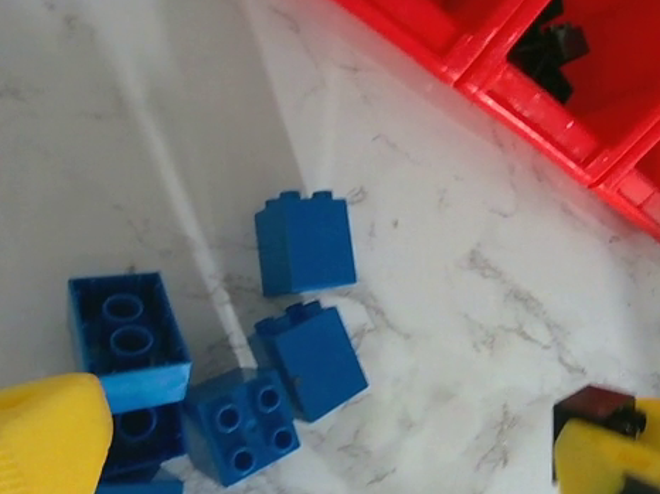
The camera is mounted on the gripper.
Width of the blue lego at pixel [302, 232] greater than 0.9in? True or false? True.
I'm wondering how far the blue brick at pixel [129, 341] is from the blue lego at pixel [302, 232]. They're about 3.1in apart.
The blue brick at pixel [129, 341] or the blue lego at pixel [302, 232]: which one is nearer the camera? The blue brick is in front.
